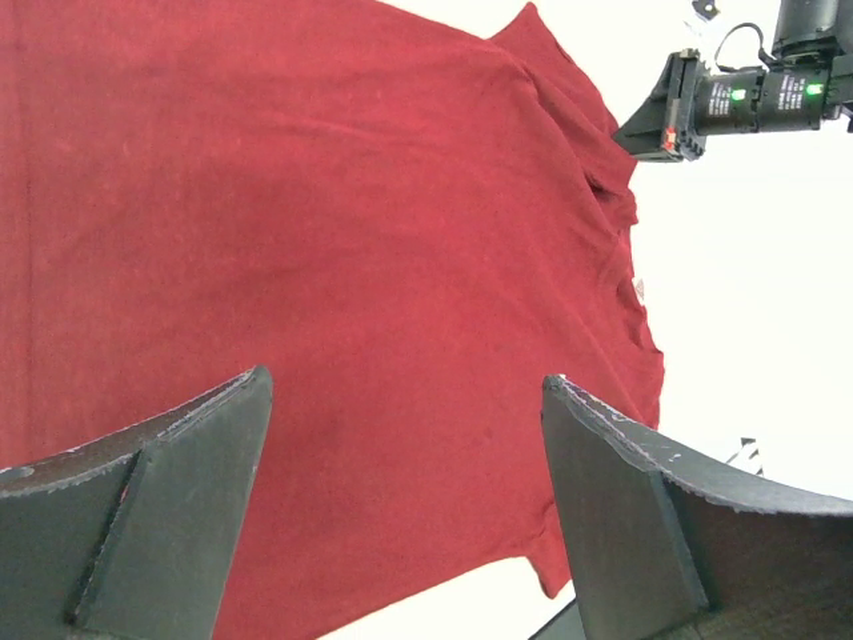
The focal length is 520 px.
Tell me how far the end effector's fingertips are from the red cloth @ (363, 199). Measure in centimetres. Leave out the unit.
27.8
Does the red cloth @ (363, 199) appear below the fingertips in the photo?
no
